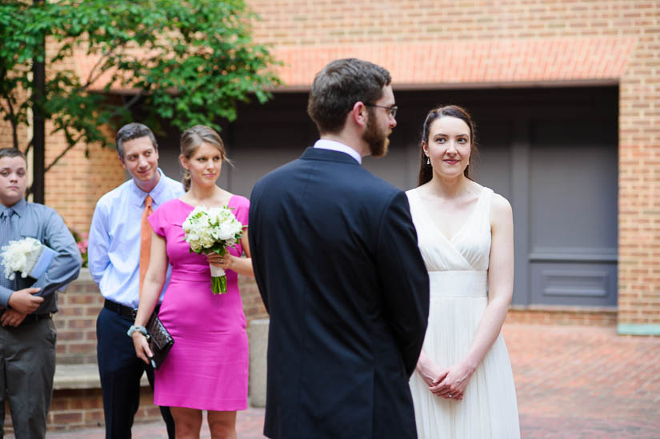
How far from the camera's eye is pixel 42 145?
27.1 feet

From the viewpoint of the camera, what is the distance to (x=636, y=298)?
1095 centimetres

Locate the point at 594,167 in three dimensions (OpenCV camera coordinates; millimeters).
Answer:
(3864, -761, 11820)

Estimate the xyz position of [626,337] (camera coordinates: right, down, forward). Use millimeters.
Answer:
(3960, 1584, 10805)

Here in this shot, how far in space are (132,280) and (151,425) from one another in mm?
2388

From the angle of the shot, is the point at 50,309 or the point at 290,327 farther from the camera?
the point at 50,309

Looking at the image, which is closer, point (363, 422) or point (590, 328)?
point (363, 422)

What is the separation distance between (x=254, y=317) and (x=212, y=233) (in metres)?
3.94

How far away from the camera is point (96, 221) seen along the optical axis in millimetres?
4668

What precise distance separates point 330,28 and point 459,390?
9254 mm

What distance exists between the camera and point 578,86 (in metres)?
11.6

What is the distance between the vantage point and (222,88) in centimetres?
903

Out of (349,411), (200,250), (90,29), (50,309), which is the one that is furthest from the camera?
(90,29)

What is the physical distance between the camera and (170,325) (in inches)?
166

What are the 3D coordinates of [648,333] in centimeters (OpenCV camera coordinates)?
(428, 154, 1086)

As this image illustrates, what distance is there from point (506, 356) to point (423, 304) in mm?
1095

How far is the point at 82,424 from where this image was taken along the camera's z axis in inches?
252

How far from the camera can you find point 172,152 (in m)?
12.8

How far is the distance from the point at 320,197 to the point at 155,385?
2170mm

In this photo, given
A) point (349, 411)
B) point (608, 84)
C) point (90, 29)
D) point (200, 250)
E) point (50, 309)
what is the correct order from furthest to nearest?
point (608, 84) > point (90, 29) > point (50, 309) > point (200, 250) > point (349, 411)

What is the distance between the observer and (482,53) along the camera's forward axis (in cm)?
1144

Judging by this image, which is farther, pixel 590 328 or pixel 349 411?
pixel 590 328

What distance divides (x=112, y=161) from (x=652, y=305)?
8.20m
